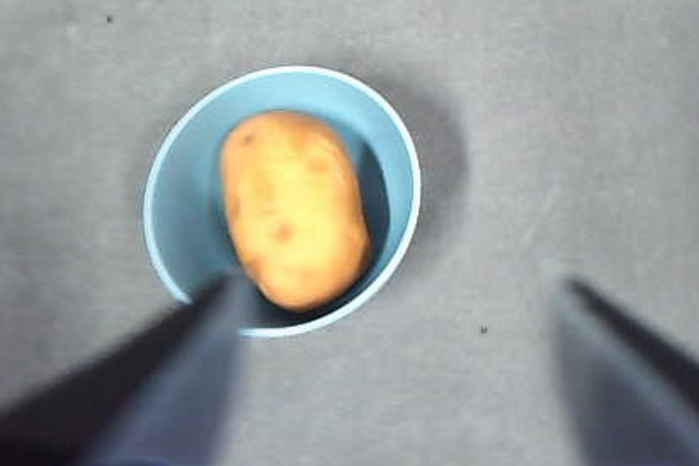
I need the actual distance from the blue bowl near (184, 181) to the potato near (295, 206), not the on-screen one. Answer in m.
0.062m
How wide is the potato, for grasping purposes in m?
0.058m
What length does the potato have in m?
0.089m
